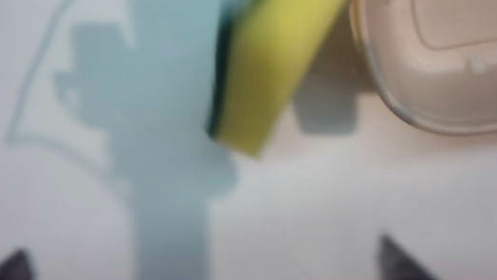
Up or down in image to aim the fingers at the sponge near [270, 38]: up
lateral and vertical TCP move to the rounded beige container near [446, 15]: right by 4.5 inches and up by 0.1 inches
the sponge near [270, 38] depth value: 5.4 inches
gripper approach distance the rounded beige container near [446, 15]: 6.1 inches
